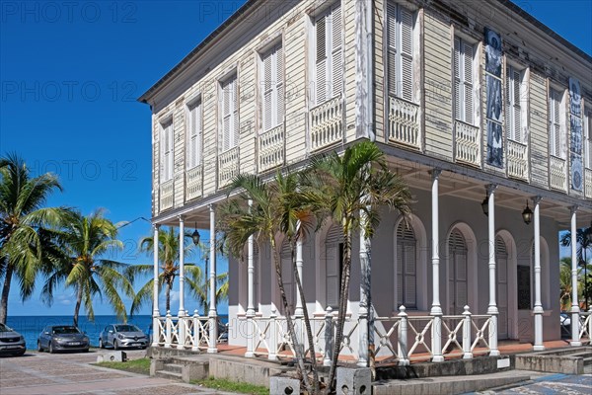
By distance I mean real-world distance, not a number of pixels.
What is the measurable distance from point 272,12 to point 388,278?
7180 millimetres

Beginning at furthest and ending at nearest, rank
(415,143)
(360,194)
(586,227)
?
(586,227)
(415,143)
(360,194)

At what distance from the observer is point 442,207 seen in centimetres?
1894

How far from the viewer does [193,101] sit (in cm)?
2261

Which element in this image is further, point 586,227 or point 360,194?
point 586,227

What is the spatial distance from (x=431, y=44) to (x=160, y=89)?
11.2m

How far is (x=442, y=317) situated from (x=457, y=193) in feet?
16.1

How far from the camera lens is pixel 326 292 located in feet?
58.4

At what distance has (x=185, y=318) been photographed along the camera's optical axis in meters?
20.7

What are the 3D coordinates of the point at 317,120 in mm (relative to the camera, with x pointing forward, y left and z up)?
(16109, -473, 1706)

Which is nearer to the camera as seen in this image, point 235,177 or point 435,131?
point 435,131

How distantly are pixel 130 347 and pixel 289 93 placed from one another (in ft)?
62.8

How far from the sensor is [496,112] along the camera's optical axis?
60.1ft

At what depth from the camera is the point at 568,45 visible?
66.7ft

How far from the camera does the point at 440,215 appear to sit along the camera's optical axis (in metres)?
18.8

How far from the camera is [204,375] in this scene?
16859 millimetres

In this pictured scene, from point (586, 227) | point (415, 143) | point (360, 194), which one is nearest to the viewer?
point (360, 194)

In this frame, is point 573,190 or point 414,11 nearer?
point 414,11

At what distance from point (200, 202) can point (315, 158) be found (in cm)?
860

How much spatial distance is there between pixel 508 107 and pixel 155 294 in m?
12.3

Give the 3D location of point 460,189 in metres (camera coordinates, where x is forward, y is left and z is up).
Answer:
(18.36, -4.18, 0.21)

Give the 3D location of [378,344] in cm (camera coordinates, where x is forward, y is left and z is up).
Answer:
(1612, -184, -327)

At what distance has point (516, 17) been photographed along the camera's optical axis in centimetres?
1852
